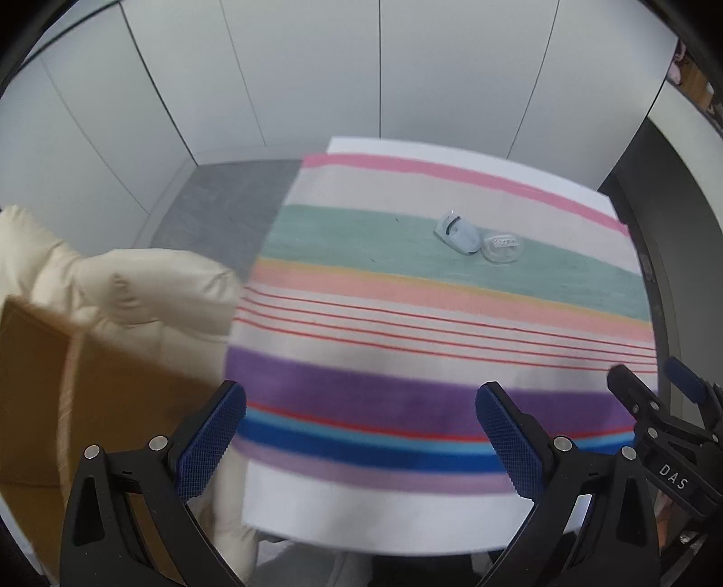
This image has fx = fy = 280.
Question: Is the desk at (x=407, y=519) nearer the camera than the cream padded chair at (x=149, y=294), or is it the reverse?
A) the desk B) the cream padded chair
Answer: A

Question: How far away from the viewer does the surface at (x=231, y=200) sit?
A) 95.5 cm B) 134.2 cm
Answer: A

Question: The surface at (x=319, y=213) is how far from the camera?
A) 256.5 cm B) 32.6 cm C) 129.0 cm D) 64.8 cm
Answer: B

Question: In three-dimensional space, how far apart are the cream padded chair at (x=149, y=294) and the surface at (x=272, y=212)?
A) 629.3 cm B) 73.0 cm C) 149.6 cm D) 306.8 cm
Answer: B

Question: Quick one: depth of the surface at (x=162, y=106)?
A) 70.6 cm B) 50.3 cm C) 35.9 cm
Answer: A

